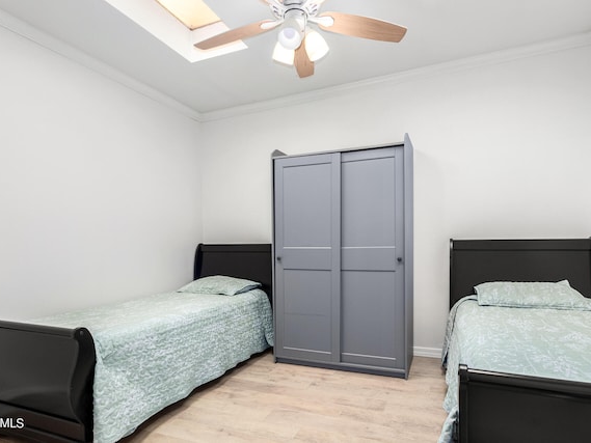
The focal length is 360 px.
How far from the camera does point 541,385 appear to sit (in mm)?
1195

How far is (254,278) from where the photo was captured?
3.70m

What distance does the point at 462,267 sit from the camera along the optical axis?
307cm

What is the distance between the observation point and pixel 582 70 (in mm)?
2863

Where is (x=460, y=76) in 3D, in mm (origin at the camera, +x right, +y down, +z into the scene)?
(1442, -1273, 3186)

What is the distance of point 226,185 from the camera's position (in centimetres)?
408

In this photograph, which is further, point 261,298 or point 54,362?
point 261,298

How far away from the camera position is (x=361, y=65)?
3178 millimetres

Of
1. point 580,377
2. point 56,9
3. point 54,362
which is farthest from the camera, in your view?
point 56,9

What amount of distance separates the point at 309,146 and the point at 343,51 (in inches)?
40.4

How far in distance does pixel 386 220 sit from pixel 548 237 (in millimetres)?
1287

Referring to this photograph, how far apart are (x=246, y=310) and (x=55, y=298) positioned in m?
1.46

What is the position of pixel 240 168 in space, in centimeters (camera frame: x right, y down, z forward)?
(-63, -60, 403)

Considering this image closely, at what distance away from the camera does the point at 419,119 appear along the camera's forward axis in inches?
131

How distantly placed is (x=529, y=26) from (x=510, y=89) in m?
0.51

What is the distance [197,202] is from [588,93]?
3.71m

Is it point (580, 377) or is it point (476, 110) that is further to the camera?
point (476, 110)

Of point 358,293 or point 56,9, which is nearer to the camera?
point 56,9

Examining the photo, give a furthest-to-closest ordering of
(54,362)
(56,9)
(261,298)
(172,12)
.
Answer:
(261,298) → (172,12) → (56,9) → (54,362)

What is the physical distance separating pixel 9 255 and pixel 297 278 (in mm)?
2103

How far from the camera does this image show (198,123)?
4209mm

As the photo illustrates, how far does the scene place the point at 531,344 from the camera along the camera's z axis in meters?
1.67

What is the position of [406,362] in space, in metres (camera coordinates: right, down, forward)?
(0.86, 1.09, 2.80)
